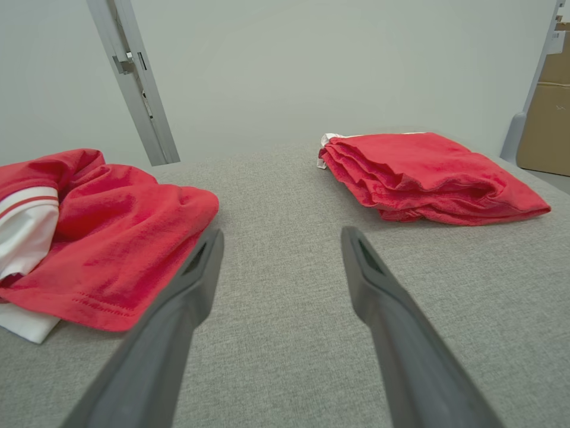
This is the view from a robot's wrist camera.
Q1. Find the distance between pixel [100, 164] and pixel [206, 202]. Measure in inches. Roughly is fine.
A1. Close to 6 in.

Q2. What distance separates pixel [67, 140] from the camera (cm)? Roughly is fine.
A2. The camera is 66 cm from pixel [67, 140].

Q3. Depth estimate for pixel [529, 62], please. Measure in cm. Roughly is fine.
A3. 77 cm or so.

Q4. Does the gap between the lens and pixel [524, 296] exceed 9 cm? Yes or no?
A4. yes

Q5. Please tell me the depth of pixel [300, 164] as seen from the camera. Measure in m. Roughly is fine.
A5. 0.38 m from the camera.

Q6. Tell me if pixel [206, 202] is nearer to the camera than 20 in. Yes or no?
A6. yes

